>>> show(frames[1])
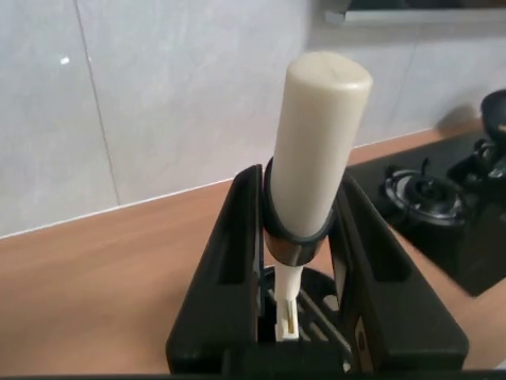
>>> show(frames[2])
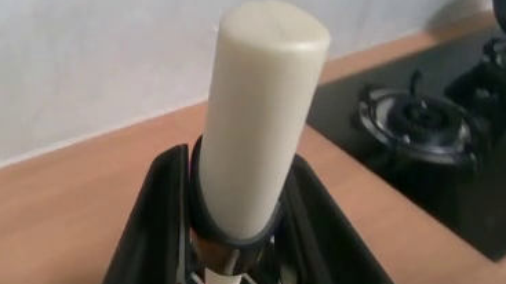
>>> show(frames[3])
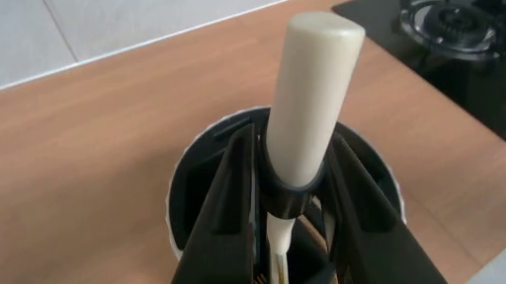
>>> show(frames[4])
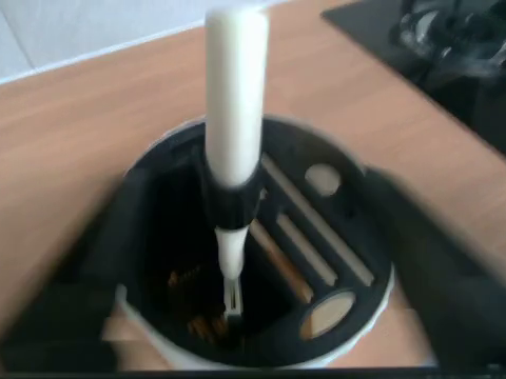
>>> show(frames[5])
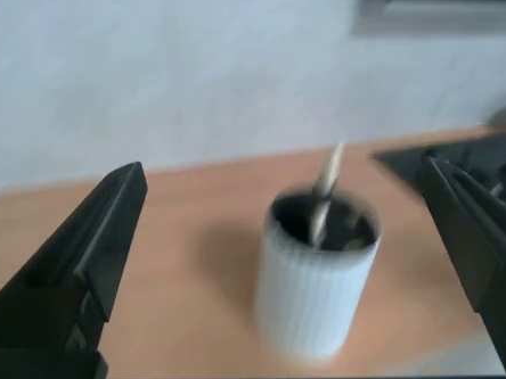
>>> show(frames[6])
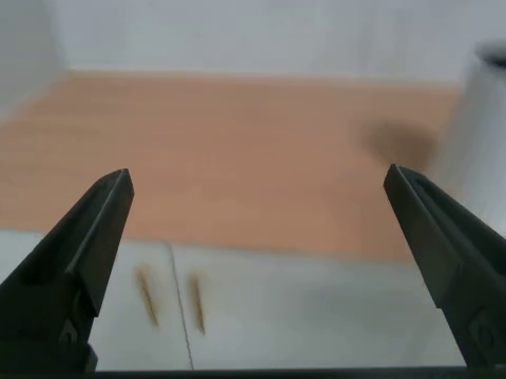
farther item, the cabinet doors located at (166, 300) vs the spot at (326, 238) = The cabinet doors located at (166, 300)
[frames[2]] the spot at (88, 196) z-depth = 59 centimetres
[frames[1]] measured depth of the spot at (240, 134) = 77 centimetres
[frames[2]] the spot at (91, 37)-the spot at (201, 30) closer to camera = The spot at (91, 37)
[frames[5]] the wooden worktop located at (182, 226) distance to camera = 71 centimetres
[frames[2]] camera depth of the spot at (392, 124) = 74 centimetres
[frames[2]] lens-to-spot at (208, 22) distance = 73 centimetres
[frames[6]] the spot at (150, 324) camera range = 61 centimetres
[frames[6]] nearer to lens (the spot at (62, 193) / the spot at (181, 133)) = The spot at (62, 193)
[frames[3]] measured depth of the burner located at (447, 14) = 62 centimetres
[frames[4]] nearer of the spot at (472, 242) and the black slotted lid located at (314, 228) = The black slotted lid located at (314, 228)
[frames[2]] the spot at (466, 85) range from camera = 92 centimetres
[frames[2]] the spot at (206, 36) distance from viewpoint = 74 centimetres
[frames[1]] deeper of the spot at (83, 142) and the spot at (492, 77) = The spot at (492, 77)
